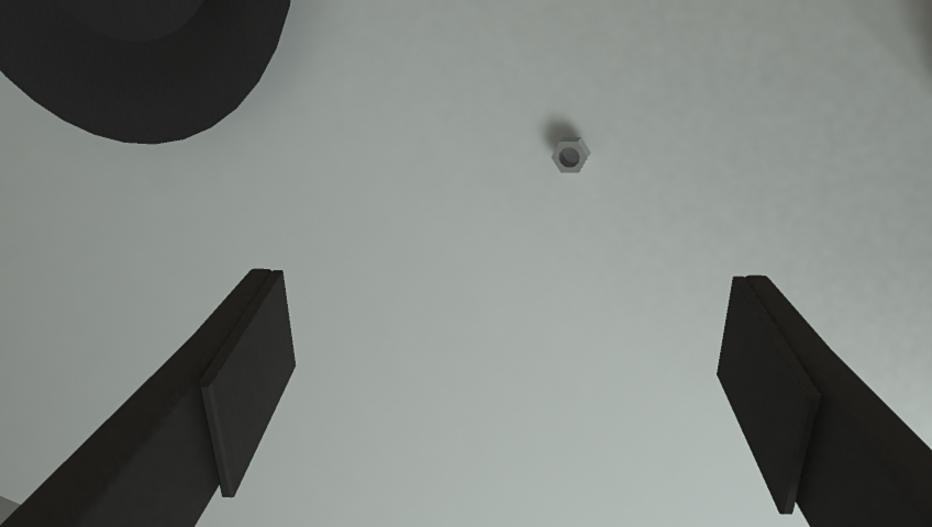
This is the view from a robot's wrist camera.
<question>Estimate how far the surface at <367, 384> sits to the left or right of the gripper tips.</question>
<answer>7.1 cm left</answer>
<question>Estimate how far the nut seen at <566, 164> sits to the left or right of the gripper tips.</question>
<answer>2.5 cm right</answer>
<question>Estimate how far the surface at <565, 232> sits to the left or right of the gripper tips.</question>
<answer>2.7 cm right</answer>
<question>Estimate how far the surface at <278, 204> sits to the left or right of the gripper tips.</question>
<answer>11.1 cm left</answer>
<question>Along the approach axis only, how far from the fingertips to the surface at <565, 232>?</question>
<answer>about 16.5 cm</answer>
<question>What's the remaining forward stroke to the nut seen at <566, 164>?</question>
<answer>about 16.1 cm</answer>
